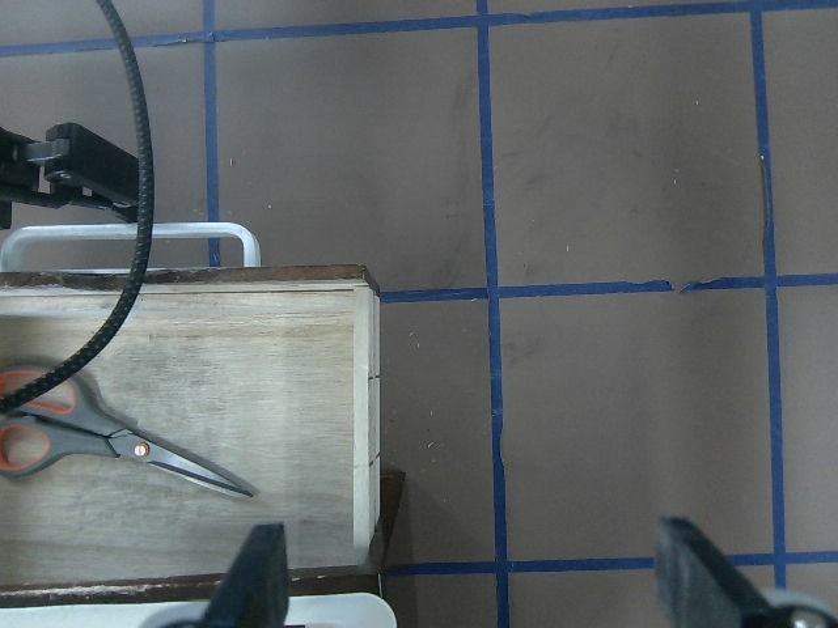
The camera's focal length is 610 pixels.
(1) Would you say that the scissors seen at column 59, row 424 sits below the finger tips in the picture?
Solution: No.
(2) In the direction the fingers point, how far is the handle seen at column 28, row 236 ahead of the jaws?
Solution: 24.3 cm forward.
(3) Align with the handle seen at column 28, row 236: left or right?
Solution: It's left for the handle seen at column 28, row 236.
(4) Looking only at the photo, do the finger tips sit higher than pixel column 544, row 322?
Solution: No.
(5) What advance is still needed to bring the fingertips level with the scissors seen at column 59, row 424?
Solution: About 24.5 cm.
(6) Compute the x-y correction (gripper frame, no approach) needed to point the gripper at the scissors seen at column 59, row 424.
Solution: It's 26.0 cm to the left and 4.2 cm down in the gripper's frame.
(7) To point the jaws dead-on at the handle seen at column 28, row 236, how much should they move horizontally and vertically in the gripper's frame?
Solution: The in-plane displacement from the gripper axis to the handle seen at column 28, row 236 amounts to 27.1 cm to the left and 8.5 cm up.
